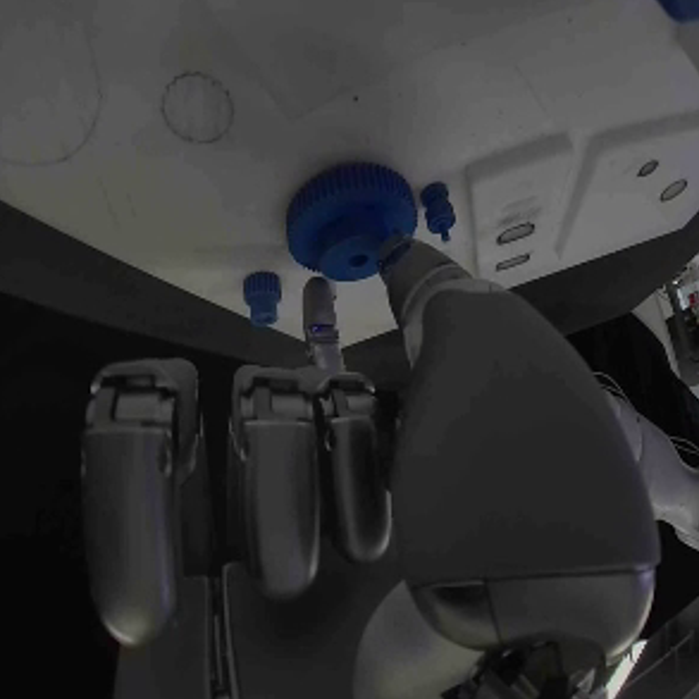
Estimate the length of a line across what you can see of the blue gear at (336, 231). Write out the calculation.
True size ~ 5.2 cm
Edge pixels: (304, 264), (395, 173)
Size in the image = sqrt((395 - 304)**2 + (264 - 173)**2) = 129 px
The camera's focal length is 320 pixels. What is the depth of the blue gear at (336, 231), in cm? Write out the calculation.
Depth = focal length * true size / size in the image = 320 * 5.2 / 129 = 12.9 cm
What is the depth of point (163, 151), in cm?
8.8
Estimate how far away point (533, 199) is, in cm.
15.1
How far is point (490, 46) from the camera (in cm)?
8.4
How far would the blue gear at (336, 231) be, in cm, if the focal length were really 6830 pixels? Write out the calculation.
Depth = focal length * true size / size in the image = 6830 * 5.2 / 129 = 275.3 cm
